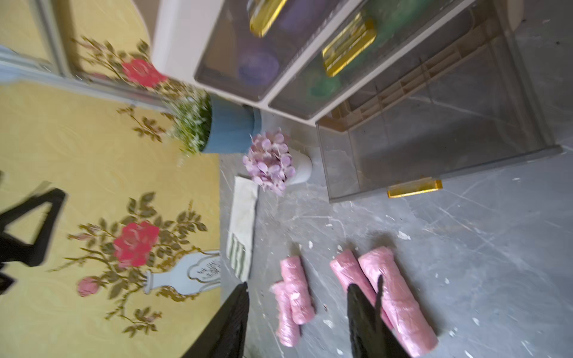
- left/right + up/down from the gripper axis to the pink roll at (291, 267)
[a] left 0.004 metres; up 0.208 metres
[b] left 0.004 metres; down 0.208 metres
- b
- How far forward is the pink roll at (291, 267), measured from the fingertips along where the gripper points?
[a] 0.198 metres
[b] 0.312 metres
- a
